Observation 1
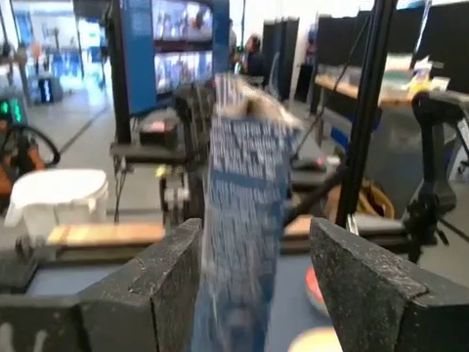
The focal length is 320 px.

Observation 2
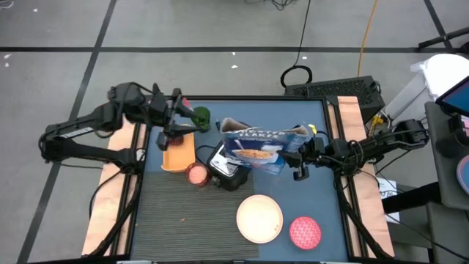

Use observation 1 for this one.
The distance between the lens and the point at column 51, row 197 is one thousand five hundred fifty-two millimetres.
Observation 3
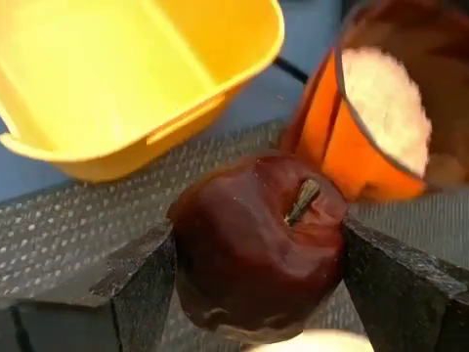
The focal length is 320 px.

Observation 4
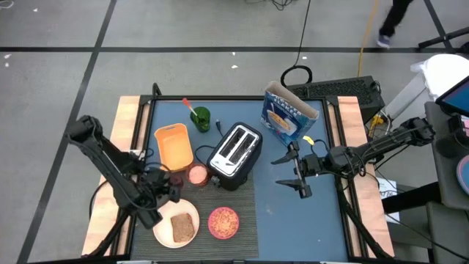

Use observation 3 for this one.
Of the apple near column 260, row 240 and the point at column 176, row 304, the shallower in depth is the apple near column 260, row 240.
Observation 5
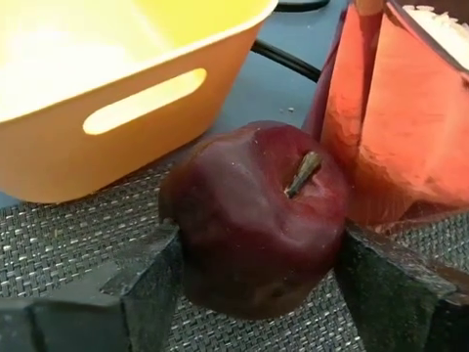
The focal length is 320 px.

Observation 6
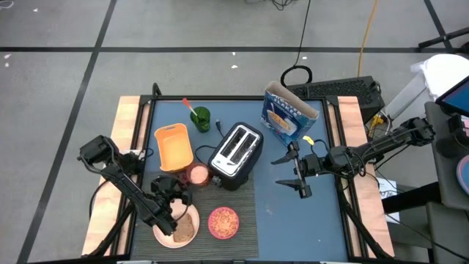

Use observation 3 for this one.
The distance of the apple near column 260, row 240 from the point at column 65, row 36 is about two hundred thirteen millimetres.
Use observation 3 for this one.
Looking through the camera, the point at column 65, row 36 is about two hundred seventeen millimetres away.
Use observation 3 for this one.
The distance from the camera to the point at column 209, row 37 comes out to two hundred twenty-five millimetres.
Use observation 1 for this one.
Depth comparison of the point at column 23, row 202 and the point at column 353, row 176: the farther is the point at column 23, row 202.
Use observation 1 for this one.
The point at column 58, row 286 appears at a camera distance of six hundred fifty-six millimetres.
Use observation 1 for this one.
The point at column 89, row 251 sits seven hundred fifty-six millimetres from the camera.
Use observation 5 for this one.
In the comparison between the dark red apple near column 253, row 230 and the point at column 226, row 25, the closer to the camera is the dark red apple near column 253, row 230.
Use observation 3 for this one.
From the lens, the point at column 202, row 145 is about two hundred twenty-six millimetres away.
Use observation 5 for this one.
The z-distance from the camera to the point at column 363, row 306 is eighty-two millimetres.
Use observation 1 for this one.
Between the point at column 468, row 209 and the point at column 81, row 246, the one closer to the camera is the point at column 81, row 246.
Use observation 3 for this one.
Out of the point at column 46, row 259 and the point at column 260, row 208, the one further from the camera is the point at column 46, row 259.
